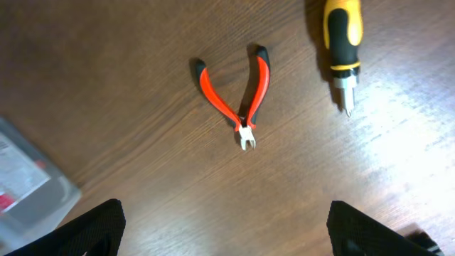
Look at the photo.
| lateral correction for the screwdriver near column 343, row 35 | Right |
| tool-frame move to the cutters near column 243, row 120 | 2 cm to the right, 3 cm down, 16 cm forward |
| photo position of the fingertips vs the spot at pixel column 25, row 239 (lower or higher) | Higher |
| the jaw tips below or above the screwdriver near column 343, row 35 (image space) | Below |
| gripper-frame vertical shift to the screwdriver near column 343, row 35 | 6 cm up |
